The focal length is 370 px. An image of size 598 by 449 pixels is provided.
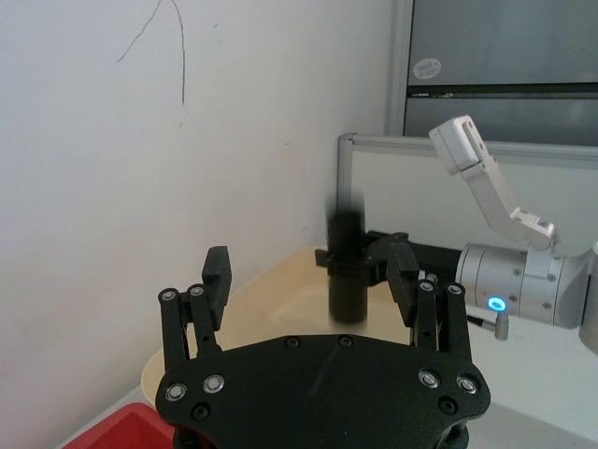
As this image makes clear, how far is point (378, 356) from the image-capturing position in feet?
0.36

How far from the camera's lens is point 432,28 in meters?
0.97

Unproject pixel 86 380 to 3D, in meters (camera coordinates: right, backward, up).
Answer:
(-0.221, -0.380, -0.161)

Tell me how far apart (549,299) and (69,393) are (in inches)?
17.59

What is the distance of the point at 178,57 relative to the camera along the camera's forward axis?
395mm

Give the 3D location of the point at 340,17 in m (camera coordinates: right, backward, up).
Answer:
(0.081, -0.695, 0.397)

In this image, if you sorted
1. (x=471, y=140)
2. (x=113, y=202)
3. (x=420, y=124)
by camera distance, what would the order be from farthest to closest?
(x=420, y=124)
(x=113, y=202)
(x=471, y=140)

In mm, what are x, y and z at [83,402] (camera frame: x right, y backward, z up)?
(-224, -380, -184)

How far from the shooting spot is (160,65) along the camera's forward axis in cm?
37.9

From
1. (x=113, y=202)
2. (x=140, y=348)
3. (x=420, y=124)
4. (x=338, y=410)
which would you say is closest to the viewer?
(x=338, y=410)

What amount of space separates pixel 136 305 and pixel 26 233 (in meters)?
0.15

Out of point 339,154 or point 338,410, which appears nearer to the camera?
point 338,410

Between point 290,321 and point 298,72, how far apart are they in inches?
15.83

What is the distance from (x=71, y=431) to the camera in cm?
37.2

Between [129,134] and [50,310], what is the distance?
0.18 m

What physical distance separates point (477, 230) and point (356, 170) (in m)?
0.28

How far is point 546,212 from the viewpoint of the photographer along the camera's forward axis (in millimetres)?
660

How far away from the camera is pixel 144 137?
0.39 metres

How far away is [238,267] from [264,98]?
258mm

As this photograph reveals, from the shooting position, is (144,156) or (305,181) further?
(305,181)

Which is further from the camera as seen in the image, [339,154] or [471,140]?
[339,154]

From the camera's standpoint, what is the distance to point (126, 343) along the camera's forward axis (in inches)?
16.49

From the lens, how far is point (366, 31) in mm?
816
